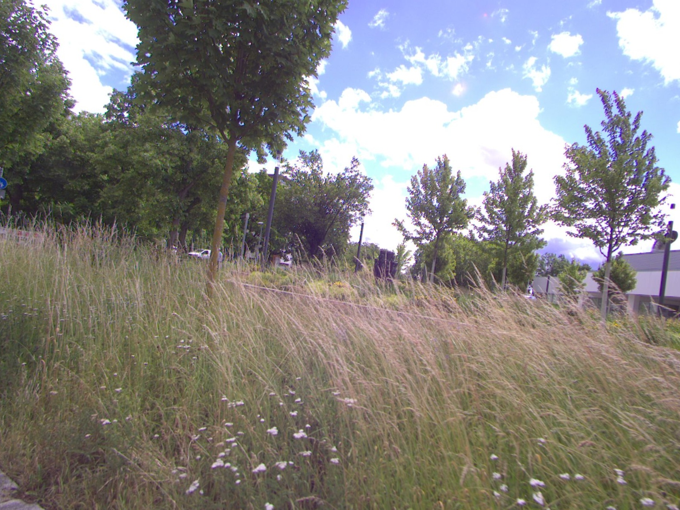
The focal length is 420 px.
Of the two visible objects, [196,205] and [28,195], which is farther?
[28,195]

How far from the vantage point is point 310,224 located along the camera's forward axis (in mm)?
35861

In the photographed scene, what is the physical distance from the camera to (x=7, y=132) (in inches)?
426

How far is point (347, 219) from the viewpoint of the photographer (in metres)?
34.1

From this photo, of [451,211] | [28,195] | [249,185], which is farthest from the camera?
[28,195]

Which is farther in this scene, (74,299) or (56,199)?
(56,199)

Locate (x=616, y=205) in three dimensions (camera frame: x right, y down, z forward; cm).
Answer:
(771, -133, 1130)

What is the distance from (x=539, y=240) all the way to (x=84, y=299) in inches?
628

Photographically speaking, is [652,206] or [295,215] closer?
[652,206]

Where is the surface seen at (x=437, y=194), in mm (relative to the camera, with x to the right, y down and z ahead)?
(4272, -2529, 18117)

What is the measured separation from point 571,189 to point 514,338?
10244mm

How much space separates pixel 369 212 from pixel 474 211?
20.5m

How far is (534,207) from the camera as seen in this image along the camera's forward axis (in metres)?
16.6

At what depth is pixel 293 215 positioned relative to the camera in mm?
35041

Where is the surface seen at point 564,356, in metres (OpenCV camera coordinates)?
(1.92, 0.83, 3.45)

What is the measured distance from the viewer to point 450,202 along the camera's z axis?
738 inches

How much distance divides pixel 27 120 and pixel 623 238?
1586cm

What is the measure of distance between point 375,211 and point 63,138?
77.4 ft

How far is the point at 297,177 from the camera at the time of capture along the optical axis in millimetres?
35971

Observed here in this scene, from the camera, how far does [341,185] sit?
33.4m

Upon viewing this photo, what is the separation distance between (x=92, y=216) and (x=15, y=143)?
1848 cm

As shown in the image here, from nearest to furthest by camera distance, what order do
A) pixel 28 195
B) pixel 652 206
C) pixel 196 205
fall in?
1. pixel 652 206
2. pixel 196 205
3. pixel 28 195

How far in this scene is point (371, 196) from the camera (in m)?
33.8
